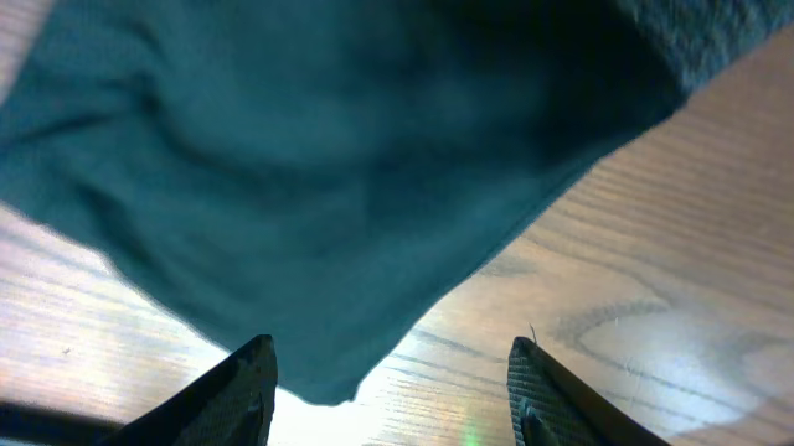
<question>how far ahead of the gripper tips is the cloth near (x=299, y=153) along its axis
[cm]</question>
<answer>10.0 cm</answer>
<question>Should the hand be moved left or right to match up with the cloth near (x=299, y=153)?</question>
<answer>Left</answer>
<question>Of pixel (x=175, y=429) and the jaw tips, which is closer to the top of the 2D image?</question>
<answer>The jaw tips</answer>
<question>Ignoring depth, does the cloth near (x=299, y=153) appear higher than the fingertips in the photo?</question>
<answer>Yes</answer>
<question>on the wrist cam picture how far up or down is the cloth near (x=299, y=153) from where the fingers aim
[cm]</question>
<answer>2.5 cm up</answer>
